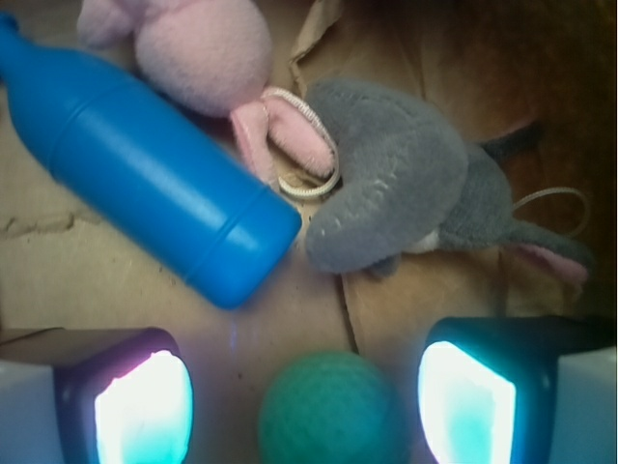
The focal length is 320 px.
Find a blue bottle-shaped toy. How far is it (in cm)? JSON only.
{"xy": [144, 164], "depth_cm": 6.8}
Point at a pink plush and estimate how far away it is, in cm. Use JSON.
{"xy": [202, 48], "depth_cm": 7.2}
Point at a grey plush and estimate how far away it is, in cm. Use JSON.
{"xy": [405, 193], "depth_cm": 6.8}
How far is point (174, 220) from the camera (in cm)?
6.9
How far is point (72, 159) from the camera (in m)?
0.07
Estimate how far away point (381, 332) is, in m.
0.10
